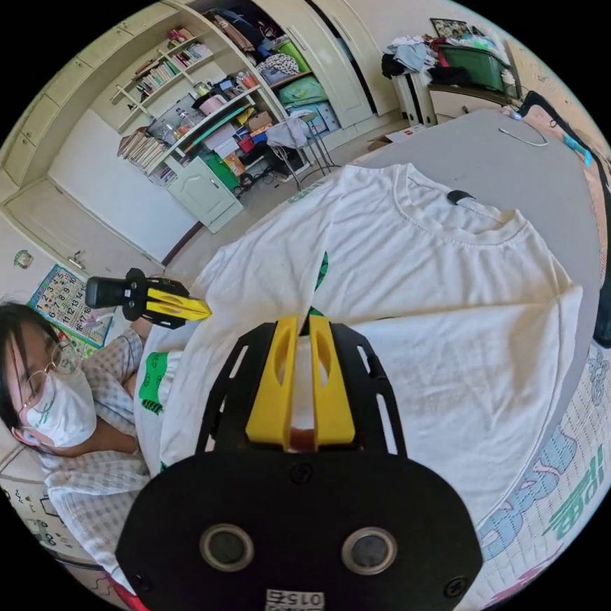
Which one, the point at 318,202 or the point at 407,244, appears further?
the point at 318,202

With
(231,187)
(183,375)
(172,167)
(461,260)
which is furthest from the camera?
(231,187)

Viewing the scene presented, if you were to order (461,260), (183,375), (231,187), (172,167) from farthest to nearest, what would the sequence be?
1. (231,187)
2. (172,167)
3. (183,375)
4. (461,260)

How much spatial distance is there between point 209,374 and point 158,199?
2.571 m

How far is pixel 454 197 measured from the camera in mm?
197

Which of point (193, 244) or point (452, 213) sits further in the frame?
point (193, 244)

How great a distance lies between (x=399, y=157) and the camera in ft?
1.001

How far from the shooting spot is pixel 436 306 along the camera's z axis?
0.162 meters

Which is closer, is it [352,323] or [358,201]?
[352,323]

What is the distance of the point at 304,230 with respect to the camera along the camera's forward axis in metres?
0.296

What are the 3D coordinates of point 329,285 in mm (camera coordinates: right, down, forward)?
(28, -23, 227)

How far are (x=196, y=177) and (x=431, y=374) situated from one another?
2.063 m

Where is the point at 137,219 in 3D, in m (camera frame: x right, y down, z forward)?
(-2.020, -1.092, 1.754)

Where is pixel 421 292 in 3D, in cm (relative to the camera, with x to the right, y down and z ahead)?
(11.3, -1.4, 17.4)

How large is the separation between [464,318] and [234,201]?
208.9cm

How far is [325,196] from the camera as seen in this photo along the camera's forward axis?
0.315 m

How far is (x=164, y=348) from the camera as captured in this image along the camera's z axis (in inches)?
13.15

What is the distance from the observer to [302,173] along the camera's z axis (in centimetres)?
163.8

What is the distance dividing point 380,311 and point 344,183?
259mm

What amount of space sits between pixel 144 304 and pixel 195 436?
0.197m

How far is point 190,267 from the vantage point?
1828 mm

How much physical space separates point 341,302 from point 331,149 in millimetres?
2193

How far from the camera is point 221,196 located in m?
1.641
